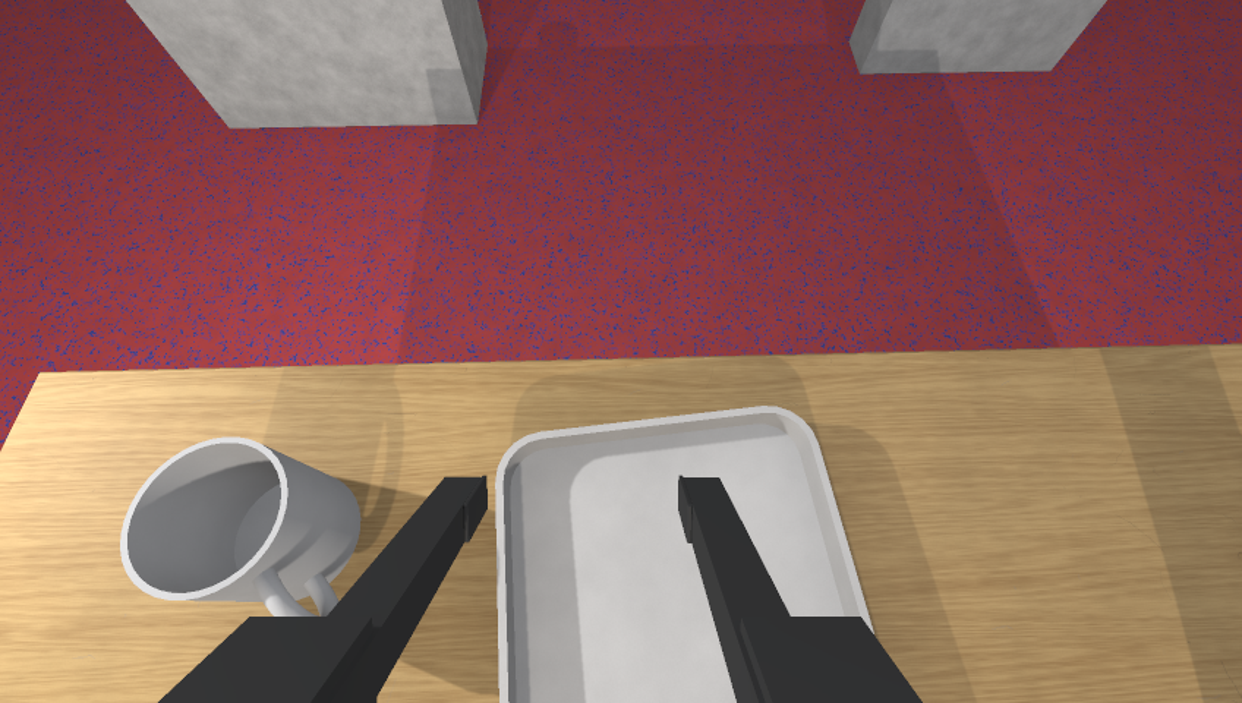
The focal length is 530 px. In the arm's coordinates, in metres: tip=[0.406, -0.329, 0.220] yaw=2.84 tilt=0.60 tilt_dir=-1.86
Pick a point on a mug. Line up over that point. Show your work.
Mug: at (232, 520)
Where the gripper would land if lowered vertically: (599, 546)
Offset right in the picture ≈ -0.217 m
Offset up in the picture ≈ 0.014 m
Picture right, in the arm's axes = (cos(yaw), sin(yaw)) = (cos(2.84), sin(2.84)) = (-0.955, 0.297)
Picture up, in the arm's axes = (-sin(yaw), cos(yaw)) = (-0.297, -0.955)
Move = offset right · picture right + offset up · picture up = -0.217 · (-0.955, 0.297) + 0.014 · (-0.297, -0.955) = (0.203, -0.078) m
Goal = tip + move = (0.406, -0.329) + (0.203, -0.078) = (0.609, -0.407) m
Length of the move = √(0.203² + (-0.078)²) = 0.217 m
Lined up before the move (within 0.02 m)? 0.217 ≥ 0.02, so no
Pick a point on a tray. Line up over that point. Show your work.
Tray: at (630, 560)
Where the gripper would land if lowered vertically: (599, 546)
Offset right in the picture ≈ 0.018 m
Offset up in the picture ≈ -0.008 m
Picture right, in the arm's axes = (cos(yaw), sin(yaw)) = (cos(2.84), sin(2.84)) = (-0.955, 0.297)
Picture up, in the arm's axes = (-sin(yaw), cos(yaw)) = (-0.297, -0.955)
Move = offset right · picture right + offset up · picture up = 0.018 · (-0.955, 0.297) + (-0.008) · (-0.297, -0.955) = (-0.015, 0.013) m
Goal = tip + move = (0.406, -0.329) + (-0.015, 0.013) = (0.391, -0.316) m
Length of the move = √((-0.015)² + 0.013²) = 0.01985 m
Lined up before the move (within 0.02 m)? 0.01985 < 0.02, so yes
